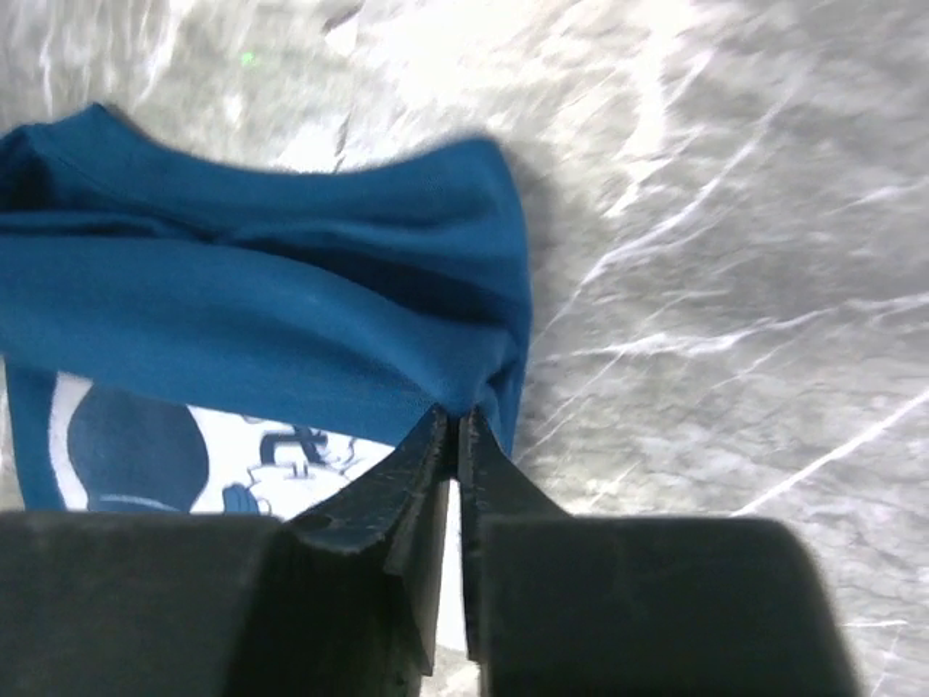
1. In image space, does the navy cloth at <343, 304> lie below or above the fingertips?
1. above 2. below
1
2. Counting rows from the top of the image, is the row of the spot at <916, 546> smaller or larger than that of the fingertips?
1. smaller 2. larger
2
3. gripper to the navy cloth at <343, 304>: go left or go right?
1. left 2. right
1
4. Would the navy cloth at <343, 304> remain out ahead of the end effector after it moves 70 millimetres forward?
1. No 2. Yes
1
